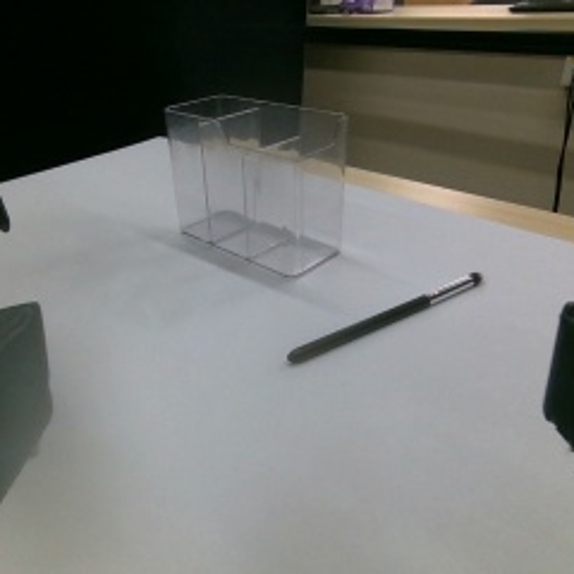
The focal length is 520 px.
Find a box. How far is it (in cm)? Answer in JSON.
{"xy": [242, 173], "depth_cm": 34.6}
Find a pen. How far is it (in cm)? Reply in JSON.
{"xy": [414, 304], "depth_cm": 31.4}
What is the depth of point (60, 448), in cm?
23.7
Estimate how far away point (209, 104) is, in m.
0.41
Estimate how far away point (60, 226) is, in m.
0.46
